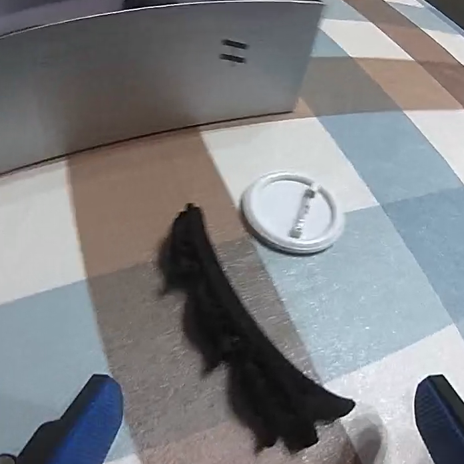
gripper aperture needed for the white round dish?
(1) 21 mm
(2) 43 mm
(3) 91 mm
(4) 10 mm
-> 2
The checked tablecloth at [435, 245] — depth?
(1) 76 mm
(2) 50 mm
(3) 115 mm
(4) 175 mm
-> 4
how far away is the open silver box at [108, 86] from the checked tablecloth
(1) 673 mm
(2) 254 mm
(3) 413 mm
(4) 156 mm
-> 4
